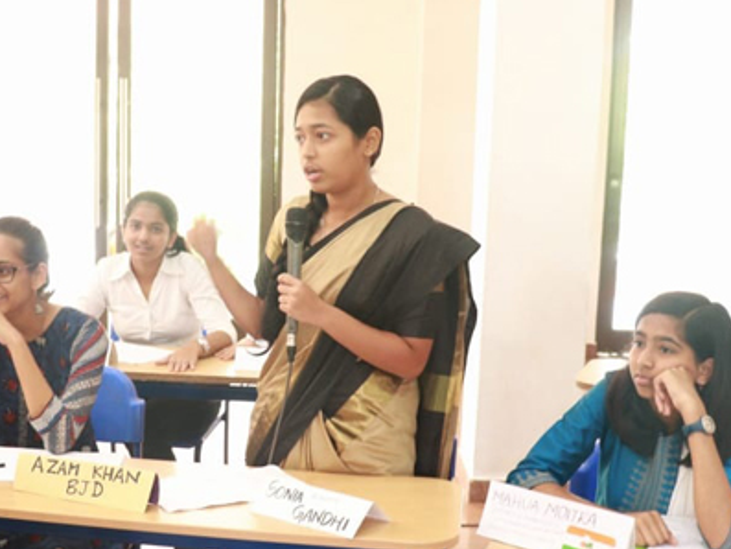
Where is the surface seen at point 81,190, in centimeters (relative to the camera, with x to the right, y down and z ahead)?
(-164, -49, 612)

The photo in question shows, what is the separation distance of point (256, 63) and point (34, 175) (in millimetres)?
1445

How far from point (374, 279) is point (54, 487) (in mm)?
719

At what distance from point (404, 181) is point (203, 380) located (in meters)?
2.85

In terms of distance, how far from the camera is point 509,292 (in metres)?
4.15

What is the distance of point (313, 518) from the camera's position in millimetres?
1845

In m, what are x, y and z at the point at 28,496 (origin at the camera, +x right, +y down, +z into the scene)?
(-0.62, 0.41, 1.93)

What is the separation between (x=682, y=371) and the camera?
80.9 inches

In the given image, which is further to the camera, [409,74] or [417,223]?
[409,74]

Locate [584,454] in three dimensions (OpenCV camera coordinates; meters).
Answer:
(0.44, 0.37, 2.25)

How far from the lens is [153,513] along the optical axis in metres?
1.89

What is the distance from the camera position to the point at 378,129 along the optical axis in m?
2.08

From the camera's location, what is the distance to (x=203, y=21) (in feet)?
19.6

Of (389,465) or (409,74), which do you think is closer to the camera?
(389,465)

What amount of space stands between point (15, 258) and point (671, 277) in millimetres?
5240

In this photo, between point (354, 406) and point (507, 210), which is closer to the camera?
point (354, 406)

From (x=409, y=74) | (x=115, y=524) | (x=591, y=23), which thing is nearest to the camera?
(x=115, y=524)

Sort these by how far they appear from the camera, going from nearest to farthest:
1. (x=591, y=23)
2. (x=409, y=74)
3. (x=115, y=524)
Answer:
(x=115, y=524), (x=591, y=23), (x=409, y=74)

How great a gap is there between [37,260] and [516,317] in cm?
226

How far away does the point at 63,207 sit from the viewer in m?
6.15

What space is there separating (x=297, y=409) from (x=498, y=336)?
2125 mm

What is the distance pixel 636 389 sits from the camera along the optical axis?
222 centimetres

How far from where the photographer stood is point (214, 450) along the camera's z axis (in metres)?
4.89
